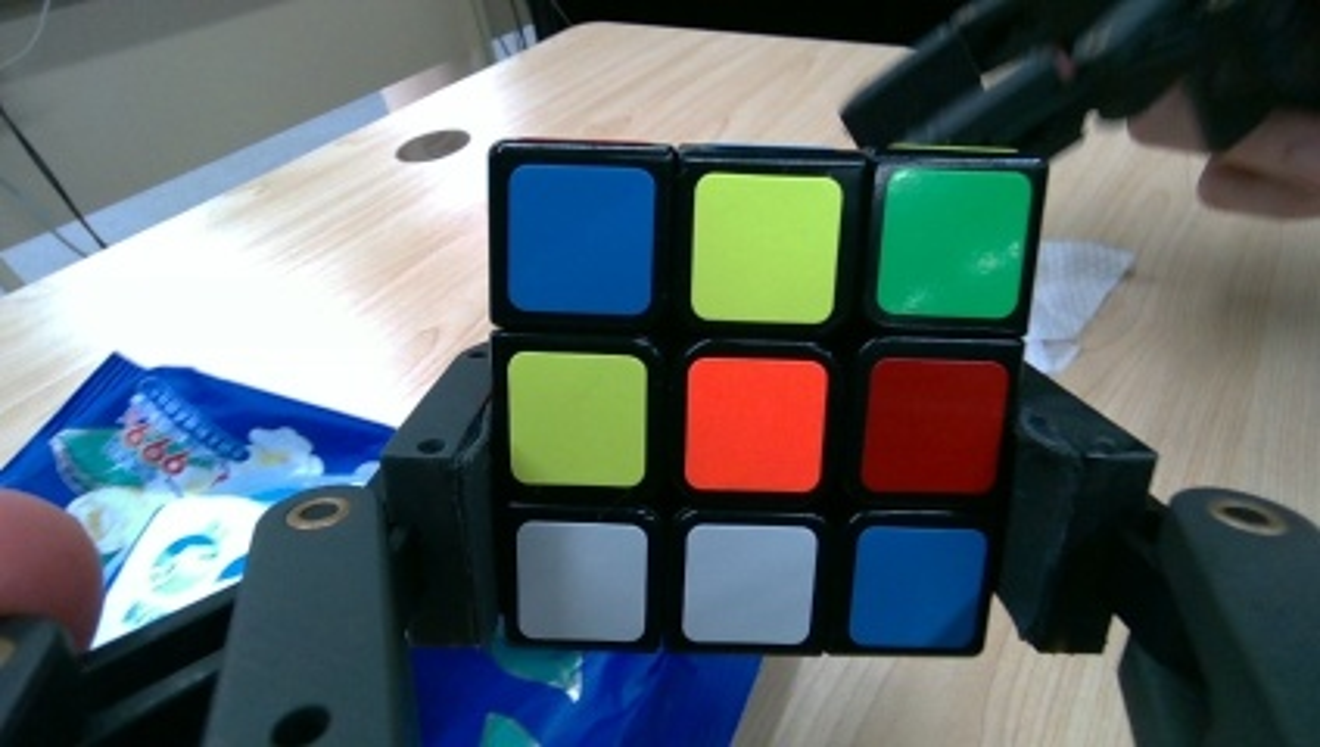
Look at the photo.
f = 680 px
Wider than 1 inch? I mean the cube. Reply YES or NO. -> YES.
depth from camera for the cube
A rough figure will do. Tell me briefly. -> In this image, the depth of the cube is roughly 3 inches.
